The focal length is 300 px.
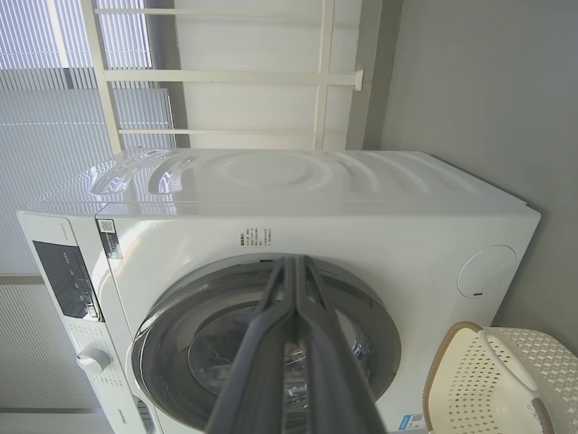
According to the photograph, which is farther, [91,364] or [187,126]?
[187,126]

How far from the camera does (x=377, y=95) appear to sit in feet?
3.24

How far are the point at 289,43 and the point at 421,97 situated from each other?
0.52 meters

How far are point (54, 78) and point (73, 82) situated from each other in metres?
0.07

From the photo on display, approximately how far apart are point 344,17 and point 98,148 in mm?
1072

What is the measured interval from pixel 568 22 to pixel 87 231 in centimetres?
72.2

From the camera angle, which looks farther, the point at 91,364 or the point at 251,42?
the point at 251,42

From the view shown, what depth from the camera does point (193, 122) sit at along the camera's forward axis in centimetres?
114.1

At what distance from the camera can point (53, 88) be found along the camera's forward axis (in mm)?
1070

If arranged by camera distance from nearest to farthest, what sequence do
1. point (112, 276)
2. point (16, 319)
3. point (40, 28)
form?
1. point (112, 276)
2. point (40, 28)
3. point (16, 319)

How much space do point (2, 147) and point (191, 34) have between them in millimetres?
912

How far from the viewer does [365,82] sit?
101.0 centimetres

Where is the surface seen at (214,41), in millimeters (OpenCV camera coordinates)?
(-264, -616, 1020)

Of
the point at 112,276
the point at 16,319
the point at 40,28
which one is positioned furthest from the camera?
the point at 16,319

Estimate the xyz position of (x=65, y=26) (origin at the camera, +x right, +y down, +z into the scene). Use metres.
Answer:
(-0.794, -0.675, 0.992)

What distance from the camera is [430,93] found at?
76.6 cm

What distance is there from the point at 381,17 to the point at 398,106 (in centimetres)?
27.3

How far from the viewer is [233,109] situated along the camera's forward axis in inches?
44.35

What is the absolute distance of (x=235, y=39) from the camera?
102.3 centimetres

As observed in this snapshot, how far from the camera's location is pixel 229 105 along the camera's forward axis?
3.676 ft

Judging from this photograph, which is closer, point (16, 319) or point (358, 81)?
point (358, 81)

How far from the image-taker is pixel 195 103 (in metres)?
1.11

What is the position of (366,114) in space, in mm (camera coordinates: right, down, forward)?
(267, -353, 1020)
